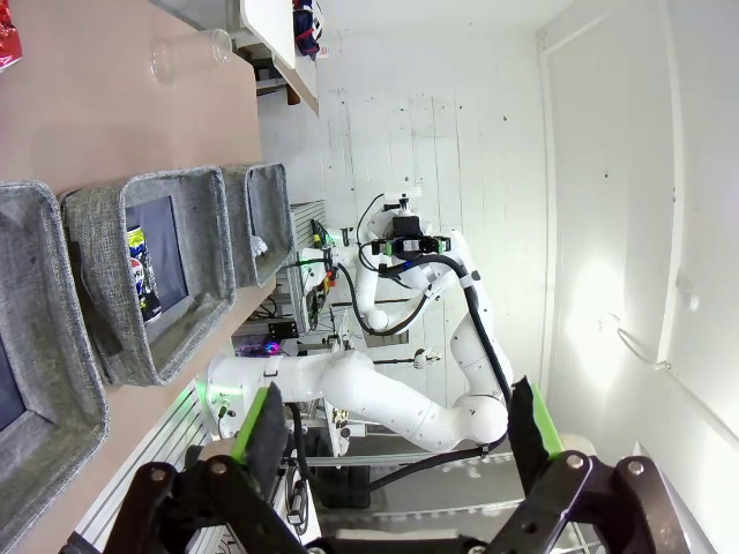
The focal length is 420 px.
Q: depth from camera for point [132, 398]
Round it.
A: 45 centimetres
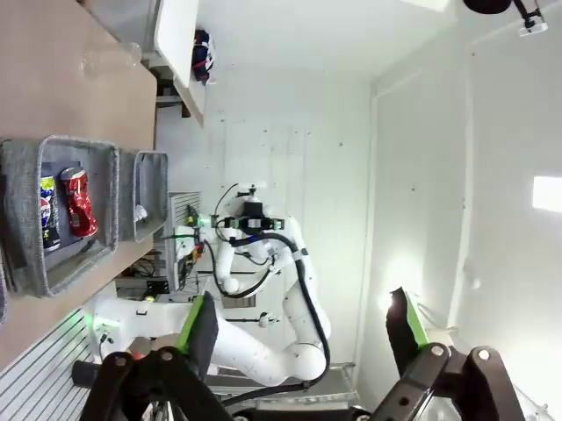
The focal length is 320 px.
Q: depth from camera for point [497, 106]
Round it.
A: 156 centimetres
